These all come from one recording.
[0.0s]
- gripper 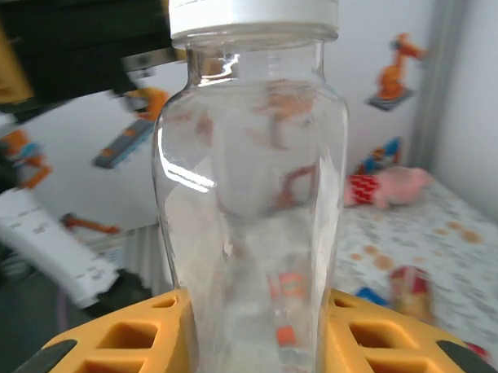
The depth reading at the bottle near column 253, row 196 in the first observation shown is 72 millimeters.
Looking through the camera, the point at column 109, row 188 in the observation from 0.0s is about 759 millimeters away.
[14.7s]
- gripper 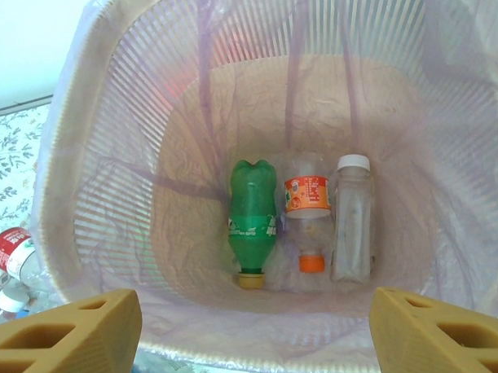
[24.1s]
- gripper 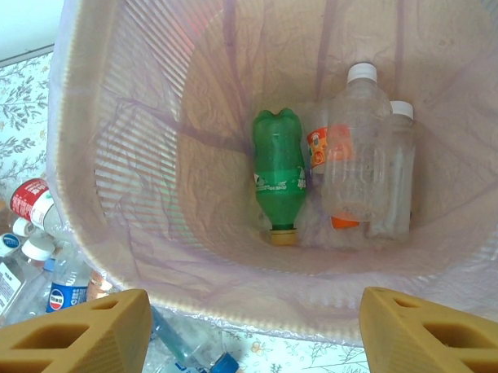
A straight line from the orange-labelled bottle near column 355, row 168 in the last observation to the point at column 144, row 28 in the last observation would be 230 millimeters long.
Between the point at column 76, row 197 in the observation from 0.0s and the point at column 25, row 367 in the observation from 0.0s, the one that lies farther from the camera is the point at column 76, row 197 in the observation from 0.0s.
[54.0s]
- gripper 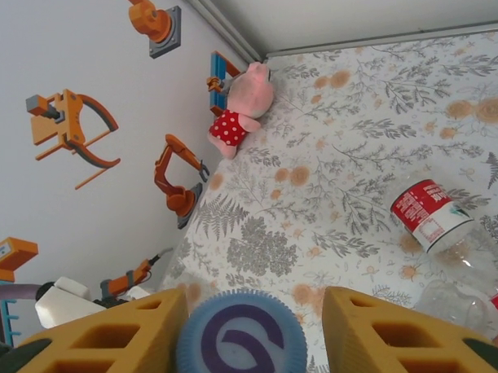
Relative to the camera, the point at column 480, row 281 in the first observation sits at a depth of 580 millimeters.
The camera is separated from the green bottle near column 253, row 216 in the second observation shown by 402 millimeters.
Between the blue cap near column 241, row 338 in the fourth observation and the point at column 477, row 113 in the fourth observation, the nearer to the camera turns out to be the blue cap near column 241, row 338 in the fourth observation.
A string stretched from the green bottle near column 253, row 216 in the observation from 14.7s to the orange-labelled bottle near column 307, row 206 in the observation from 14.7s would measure 69 millimeters.
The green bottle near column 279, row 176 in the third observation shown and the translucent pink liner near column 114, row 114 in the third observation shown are 223 millimeters apart.
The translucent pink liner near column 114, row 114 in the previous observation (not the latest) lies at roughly 185 millimeters from the camera.
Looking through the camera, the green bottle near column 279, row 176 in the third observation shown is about 375 millimeters away.
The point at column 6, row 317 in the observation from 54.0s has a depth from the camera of 566 millimeters.
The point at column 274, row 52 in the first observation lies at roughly 73 millimeters from the camera.
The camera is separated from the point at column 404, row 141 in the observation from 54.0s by 473 millimeters.
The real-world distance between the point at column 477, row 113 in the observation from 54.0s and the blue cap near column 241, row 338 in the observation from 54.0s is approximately 484 millimeters.
